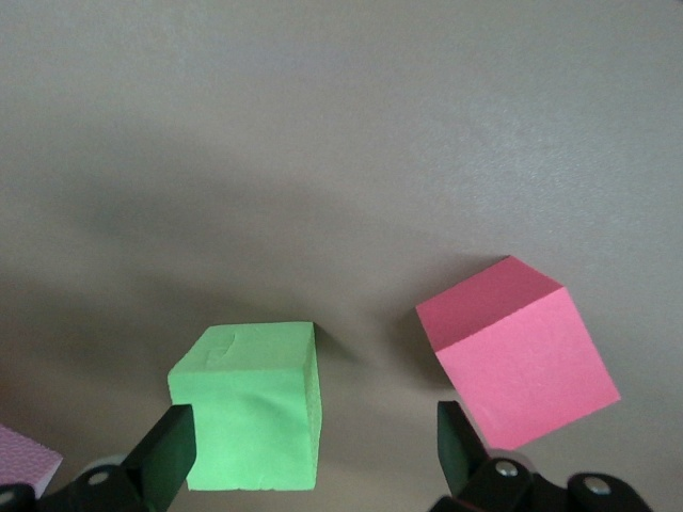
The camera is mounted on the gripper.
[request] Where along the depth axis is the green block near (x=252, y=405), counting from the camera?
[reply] 18 centimeters
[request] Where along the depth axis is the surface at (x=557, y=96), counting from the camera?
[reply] 21 centimeters
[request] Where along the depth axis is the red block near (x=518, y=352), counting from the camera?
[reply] 17 centimeters
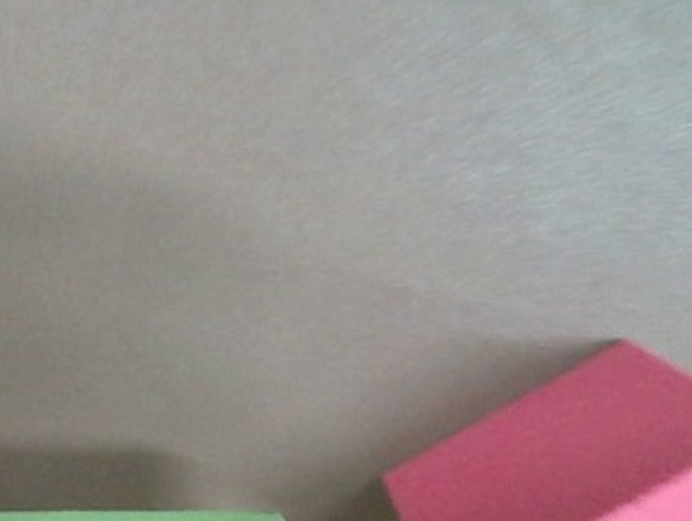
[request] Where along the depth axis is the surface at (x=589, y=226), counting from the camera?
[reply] 21 centimeters
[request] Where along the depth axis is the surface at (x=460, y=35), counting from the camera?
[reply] 20 centimeters
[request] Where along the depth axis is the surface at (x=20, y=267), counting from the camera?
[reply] 19 centimeters
